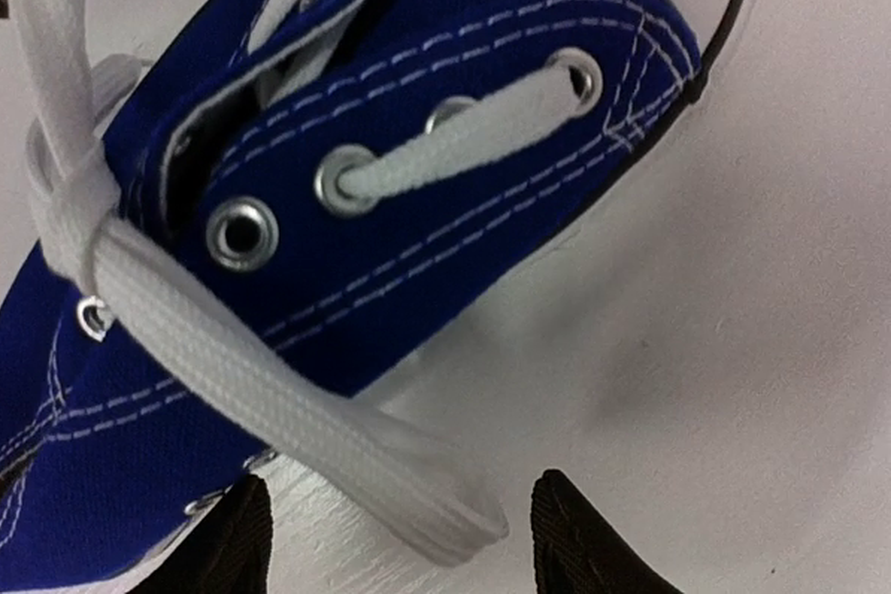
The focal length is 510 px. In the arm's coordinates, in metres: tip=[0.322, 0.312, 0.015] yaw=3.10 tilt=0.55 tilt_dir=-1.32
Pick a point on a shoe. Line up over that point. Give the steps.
Shoe: pixel (418, 94)
Going straight down, the gripper lands at: (426, 461)
Gap right in the image ≈ 0.006 m
Gap up in the image ≈ 0.067 m
Image right, in the arm's axes = (cos(yaw), sin(yaw)) = (cos(3.10), sin(3.10)) = (-0.999, 0.042)
Image up, in the arm's axes = (-sin(yaw), cos(yaw)) = (-0.042, -0.999)
Move = gap right × image right + gap up × image up = 0.006 × (-0.999, 0.042) + 0.067 × (-0.042, -0.999) = (-0.009, -0.067) m
New position = tip + move = (0.322, 0.312) + (-0.009, -0.067) = (0.313, 0.245) m
Length of the move = √((-0.009)² + (-0.067)²) = 0.068 m
Already lined up (within 0.02 m)? 0.068 ≥ 0.02, so no
